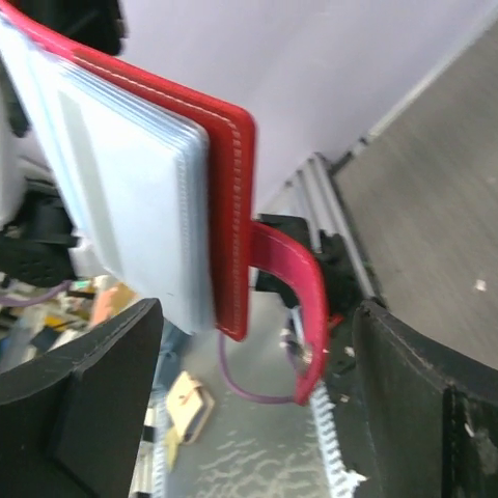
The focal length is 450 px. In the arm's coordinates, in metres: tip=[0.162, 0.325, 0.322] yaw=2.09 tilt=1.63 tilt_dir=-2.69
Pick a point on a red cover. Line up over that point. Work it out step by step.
Red cover: at (270, 251)
Going straight down, the gripper lands at: (254, 308)
Gap right in the picture ≈ 0.022 m
Gap up in the picture ≈ 0.001 m
Picture right, in the arm's axes = (cos(yaw), sin(yaw)) = (cos(2.09), sin(2.09)) = (-0.496, 0.868)
Picture up, in the arm's axes = (-sin(yaw), cos(yaw)) = (-0.868, -0.496)
Move = gap right · picture right + gap up · picture up = 0.022 · (-0.496, 0.868) + 0.001 · (-0.868, -0.496) = (-0.012, 0.019) m
Goal = tip + move = (0.162, 0.325) + (-0.012, 0.019) = (0.150, 0.344) m
Distance to move = √((-0.012)² + 0.019²) = 0.022 m
Lined up before moving (within 0.02 m)? 0.022 ≥ 0.02, so no
